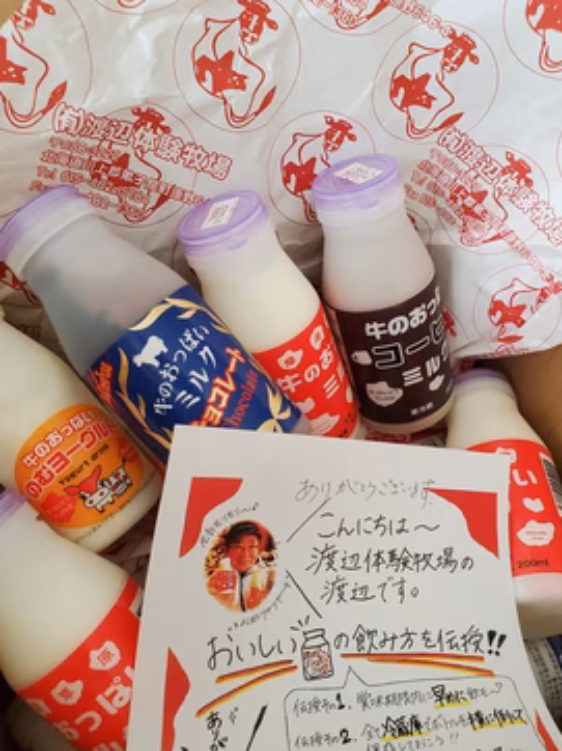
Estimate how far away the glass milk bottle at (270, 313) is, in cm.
29.6
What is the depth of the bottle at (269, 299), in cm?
29.6
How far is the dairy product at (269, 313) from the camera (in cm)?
29.6
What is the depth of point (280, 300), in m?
0.268
